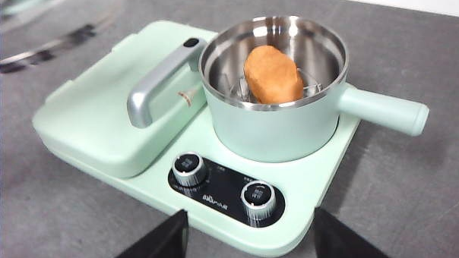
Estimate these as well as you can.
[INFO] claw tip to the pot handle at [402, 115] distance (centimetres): 25.0
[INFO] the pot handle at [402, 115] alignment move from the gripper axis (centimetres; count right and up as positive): [14.3, -2.5]
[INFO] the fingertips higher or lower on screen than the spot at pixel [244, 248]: higher
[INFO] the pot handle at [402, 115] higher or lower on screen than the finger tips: higher
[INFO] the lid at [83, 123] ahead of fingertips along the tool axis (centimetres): 27.3
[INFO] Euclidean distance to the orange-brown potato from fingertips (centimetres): 24.2
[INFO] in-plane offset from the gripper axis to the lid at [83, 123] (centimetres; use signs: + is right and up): [-19.1, -5.6]
